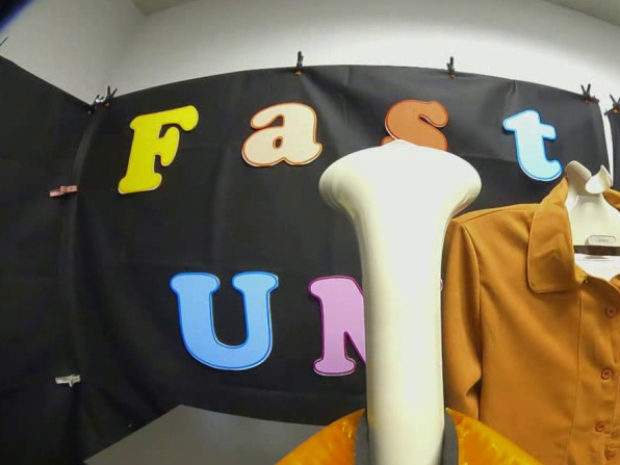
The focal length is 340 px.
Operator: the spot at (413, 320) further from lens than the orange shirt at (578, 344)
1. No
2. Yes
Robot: 1. No
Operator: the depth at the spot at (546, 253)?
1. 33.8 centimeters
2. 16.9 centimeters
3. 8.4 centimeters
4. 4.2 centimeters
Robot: 1. 33.8 centimeters
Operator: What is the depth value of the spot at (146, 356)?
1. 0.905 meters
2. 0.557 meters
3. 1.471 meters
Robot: 1. 0.905 meters
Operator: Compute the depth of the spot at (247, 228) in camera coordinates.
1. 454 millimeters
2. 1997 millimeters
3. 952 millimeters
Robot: 3. 952 millimeters
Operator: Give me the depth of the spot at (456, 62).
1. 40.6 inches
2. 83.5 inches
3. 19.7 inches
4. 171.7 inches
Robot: 1. 40.6 inches
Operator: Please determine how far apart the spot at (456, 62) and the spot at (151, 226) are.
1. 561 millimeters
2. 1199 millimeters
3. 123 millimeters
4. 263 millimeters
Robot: 2. 1199 millimeters
